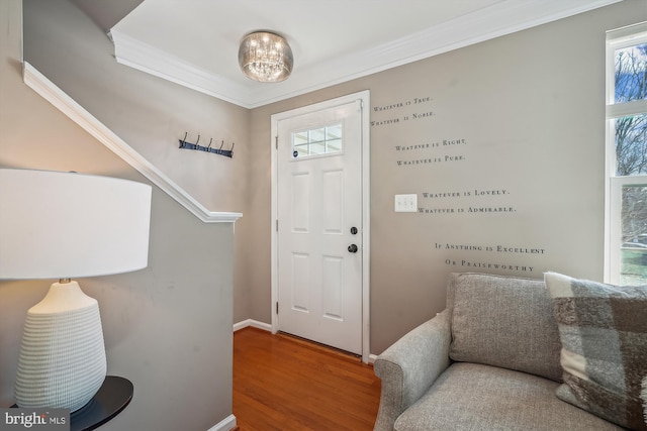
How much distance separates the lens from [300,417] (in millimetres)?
1669

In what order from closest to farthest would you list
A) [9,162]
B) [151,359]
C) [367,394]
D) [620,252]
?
[9,162], [151,359], [620,252], [367,394]

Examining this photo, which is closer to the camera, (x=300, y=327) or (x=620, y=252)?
(x=620, y=252)

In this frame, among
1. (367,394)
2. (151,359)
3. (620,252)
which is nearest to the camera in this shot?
(151,359)

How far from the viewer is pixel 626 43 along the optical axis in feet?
5.07

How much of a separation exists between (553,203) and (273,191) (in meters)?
2.16

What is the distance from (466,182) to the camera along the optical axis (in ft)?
6.23

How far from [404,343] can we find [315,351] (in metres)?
1.41

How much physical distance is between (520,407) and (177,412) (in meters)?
1.46

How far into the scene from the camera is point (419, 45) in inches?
80.4

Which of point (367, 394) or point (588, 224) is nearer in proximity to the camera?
point (588, 224)

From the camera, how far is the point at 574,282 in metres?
1.16

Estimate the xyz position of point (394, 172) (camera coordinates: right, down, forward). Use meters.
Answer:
(0.54, -0.33, 2.18)

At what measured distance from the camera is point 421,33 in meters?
2.00

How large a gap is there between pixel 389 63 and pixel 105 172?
197 centimetres

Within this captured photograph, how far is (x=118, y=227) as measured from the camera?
2.66ft

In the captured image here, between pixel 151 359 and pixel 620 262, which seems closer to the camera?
pixel 151 359

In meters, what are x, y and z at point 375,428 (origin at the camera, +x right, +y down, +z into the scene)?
(0.20, 0.84, 1.14)

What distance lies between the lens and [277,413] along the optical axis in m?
1.70

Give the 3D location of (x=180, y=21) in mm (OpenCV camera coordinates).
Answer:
(-941, -1277, 1905)

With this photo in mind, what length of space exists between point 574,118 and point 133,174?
2.24 m

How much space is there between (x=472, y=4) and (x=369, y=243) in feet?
5.49

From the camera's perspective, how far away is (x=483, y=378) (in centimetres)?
125
